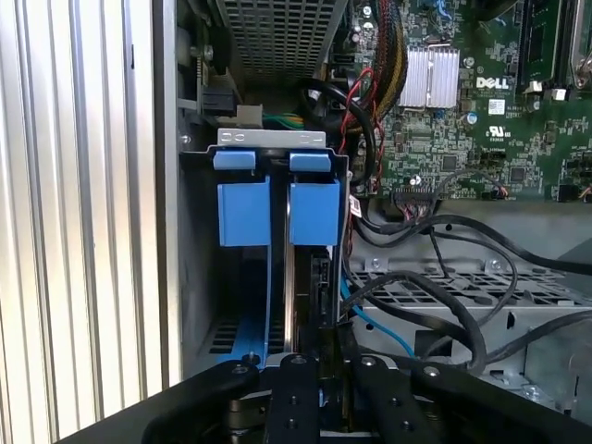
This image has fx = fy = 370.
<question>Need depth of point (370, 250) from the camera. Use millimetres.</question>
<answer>304 mm</answer>
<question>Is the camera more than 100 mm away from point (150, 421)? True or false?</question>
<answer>false</answer>
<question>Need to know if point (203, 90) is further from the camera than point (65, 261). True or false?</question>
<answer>false</answer>
